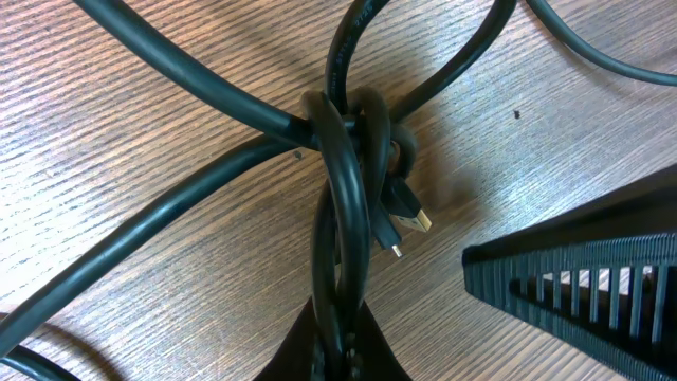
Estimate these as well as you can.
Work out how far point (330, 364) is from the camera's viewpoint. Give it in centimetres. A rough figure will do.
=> 7 centimetres from the camera.
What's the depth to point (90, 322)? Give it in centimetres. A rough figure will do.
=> About 12 centimetres from the camera.
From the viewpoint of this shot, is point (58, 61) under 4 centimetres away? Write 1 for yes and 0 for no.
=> 0
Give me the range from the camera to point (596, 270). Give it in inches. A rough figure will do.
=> Approximately 4 inches.
